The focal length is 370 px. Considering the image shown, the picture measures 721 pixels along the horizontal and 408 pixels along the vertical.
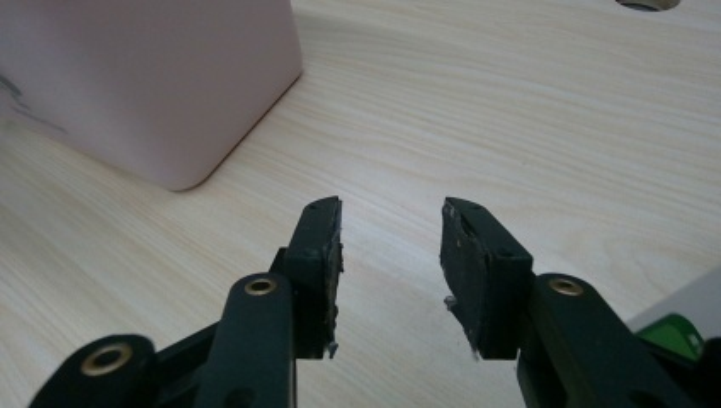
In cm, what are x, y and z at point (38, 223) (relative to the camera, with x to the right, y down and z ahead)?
(-19.7, 1.2, 22.5)

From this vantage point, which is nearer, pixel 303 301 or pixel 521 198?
pixel 303 301

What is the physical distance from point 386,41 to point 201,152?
0.176 m

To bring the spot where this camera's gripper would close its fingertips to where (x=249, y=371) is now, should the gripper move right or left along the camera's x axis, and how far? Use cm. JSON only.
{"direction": "left", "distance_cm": 2.4}

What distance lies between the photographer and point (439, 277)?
0.181m

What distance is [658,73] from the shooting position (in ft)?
0.824

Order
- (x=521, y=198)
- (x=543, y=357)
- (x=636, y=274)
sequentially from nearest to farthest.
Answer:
(x=543, y=357) < (x=636, y=274) < (x=521, y=198)

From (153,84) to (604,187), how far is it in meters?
0.243

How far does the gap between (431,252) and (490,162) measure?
0.071 m

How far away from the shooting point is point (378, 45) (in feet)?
0.989

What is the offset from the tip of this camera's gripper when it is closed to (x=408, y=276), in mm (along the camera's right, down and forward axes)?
(15, 29, 71)

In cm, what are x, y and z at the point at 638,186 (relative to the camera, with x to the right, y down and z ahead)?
(15.2, -1.0, 20.1)

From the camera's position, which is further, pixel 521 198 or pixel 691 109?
pixel 691 109

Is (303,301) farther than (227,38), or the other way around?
(227,38)

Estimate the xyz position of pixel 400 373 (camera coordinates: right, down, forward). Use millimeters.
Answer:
(17, 73, 158)

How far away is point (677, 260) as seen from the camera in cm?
17.5

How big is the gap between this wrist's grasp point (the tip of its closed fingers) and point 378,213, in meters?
0.094

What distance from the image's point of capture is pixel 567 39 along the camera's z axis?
0.928ft

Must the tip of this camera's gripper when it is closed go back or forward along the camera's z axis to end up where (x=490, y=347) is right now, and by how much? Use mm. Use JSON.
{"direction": "back", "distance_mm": 34}

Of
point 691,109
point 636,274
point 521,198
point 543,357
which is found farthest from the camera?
point 691,109

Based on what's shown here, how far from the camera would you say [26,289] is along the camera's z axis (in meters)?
0.198

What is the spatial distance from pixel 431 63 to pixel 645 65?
14.8 centimetres

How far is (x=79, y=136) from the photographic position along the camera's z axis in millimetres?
220

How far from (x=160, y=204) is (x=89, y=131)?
0.054 metres

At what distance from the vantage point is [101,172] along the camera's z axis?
246mm

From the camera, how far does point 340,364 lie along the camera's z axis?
0.533 feet
